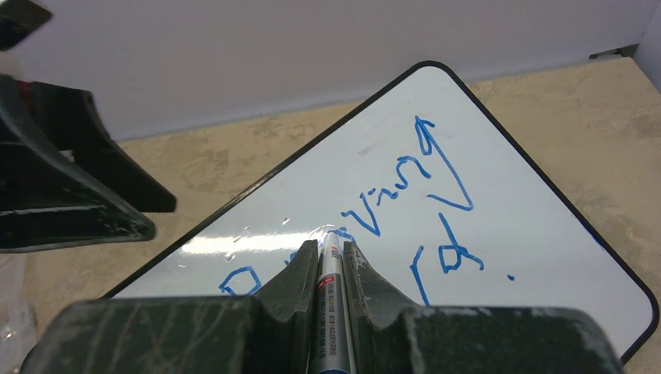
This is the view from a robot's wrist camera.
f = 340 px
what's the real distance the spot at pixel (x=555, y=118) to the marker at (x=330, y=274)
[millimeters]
Best guess: 493 mm.

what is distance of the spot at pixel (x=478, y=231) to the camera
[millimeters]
Roughly 277 mm from the viewpoint.

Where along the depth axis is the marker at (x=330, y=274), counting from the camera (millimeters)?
Roughly 112 mm from the viewpoint.

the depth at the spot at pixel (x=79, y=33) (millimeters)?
That's 591 mm.

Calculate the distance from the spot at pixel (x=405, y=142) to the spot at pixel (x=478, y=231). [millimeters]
Close to 95 mm.

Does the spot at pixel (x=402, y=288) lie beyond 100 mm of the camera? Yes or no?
Yes

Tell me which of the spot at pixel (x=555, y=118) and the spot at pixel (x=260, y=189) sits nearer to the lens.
The spot at pixel (x=260, y=189) sits closer.

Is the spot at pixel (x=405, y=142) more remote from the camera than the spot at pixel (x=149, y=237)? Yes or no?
Yes

